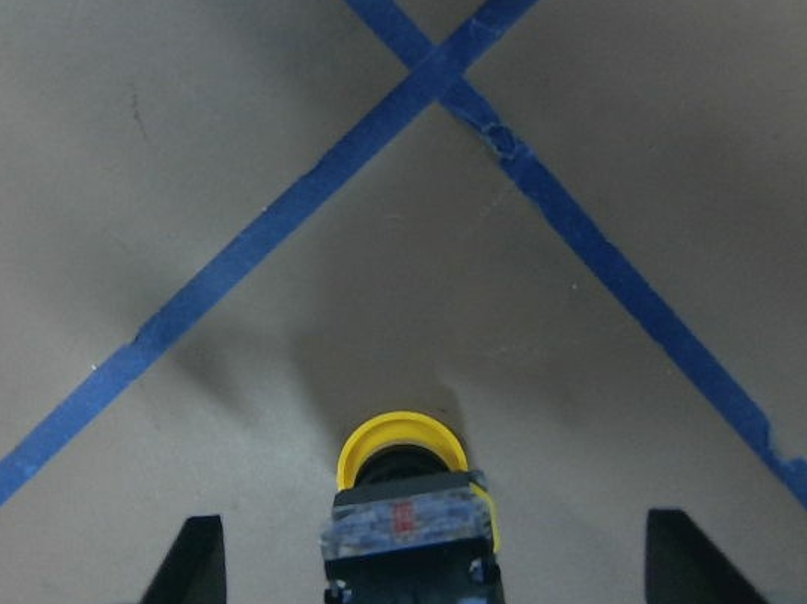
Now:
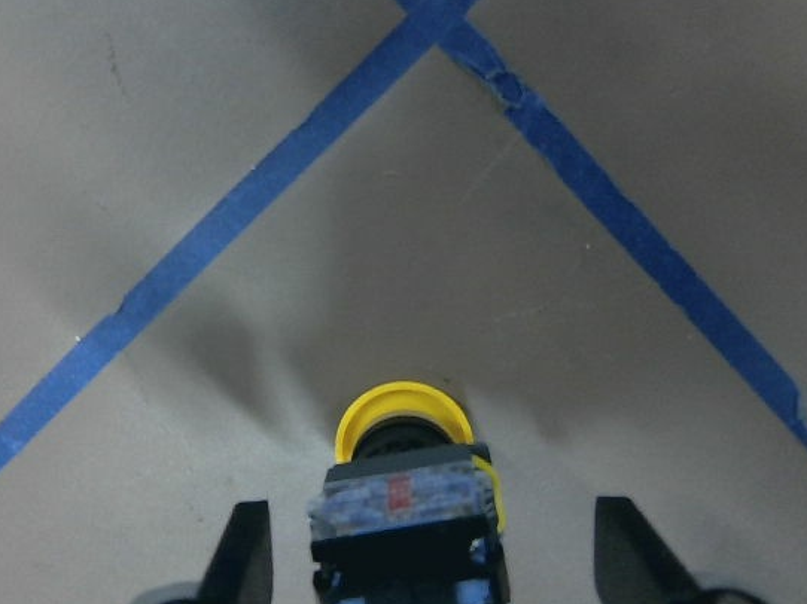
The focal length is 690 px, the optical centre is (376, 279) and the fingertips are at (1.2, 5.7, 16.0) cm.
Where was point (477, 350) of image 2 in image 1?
[471, 382]
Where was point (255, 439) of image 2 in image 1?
[261, 466]
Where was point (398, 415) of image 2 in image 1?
[397, 444]
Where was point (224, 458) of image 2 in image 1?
[230, 484]
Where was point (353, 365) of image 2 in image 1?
[355, 395]
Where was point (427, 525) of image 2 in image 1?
[431, 546]
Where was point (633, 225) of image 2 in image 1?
[616, 268]
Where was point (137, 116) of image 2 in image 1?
[157, 160]
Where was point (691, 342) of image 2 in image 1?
[670, 377]
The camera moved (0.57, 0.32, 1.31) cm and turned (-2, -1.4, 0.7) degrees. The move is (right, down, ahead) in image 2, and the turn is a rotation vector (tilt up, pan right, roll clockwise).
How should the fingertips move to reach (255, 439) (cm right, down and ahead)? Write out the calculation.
Same point in image 1: (261, 466)
Lens distortion: small
Without the rotation = (261, 466) rotated by (2, 1.4, -0.7) degrees = (281, 441)
Parallax in x = 281 - 255 = 26 px
Pixels from centre = 281 - 376 = -95 px
Depth = (focal length · move right - pixels from centre · move ahead) / parallax = (690 · 0.57 - (-95) · 1.31) / 26 = (393.3 - (-124.45)) / 26 = 517.75 / 26 = 19.9 cm
Right of the camera = (x - centre x) · depth / focal length = (255 - 376) · 19.9 / 690 = -3.5 cm
Down from the camera = (y - centre y) · depth / focal length = (439 - 279) · 19.9 / 690 = 4.6 cm
From the fingertips = (right, down, depth) - fingertips = (-3.5, 4.6, 19.9) - (1.2, 5.7, 16.0) = (-4.7, -1.1, 3.9) cm
If I closed now, would that point be between the fingertips? no
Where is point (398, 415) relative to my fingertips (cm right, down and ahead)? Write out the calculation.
Same point in image 1: (397, 444)
Lens distortion: small
Without the rotation = (397, 444) rotated by (2, 1.4, -0.7) degrees = (416, 419)
Parallax in x = 416 - 398 = 18 px
Pixels from centre = 416 - 376 = 40 px
Depth = (focal length · move right - pixels from centre · move ahead) / parallax = (690 · 0.57 - 40 · 1.31) / 18 = (393.3 - 52.4) / 18 = 340.9 / 18 = 18.9 cm
Right of the camera = (x - centre x) · depth / focal length = (398 - 376) · 18.9 / 690 = 0.6 cm
Down from the camera = (y - centre y) · depth / focal length = (415 - 279) · 18.9 / 690 = 3.7 cm
From the fingertips = (right, down, depth) - fingertips = (0.6, 3.7, 18.9) - (1.2, 5.7, 16.0) = (-0.6, -2.0, 2.9) cm
If I closed now, would that point be between the fingertips? no
